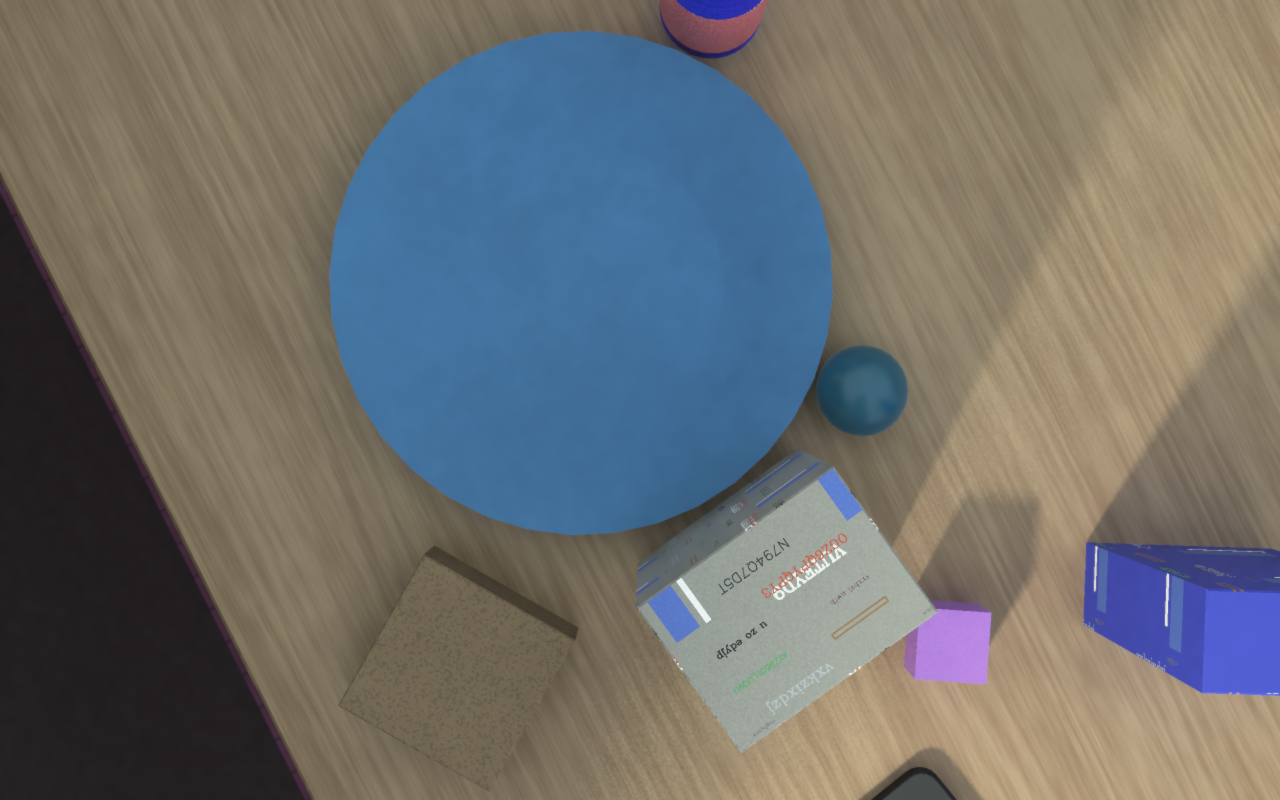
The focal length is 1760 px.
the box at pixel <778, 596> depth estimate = 27 inches
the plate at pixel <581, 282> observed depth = 33 inches
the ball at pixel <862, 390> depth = 32 inches
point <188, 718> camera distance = 55 inches
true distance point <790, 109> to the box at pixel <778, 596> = 11 inches
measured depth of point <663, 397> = 33 inches
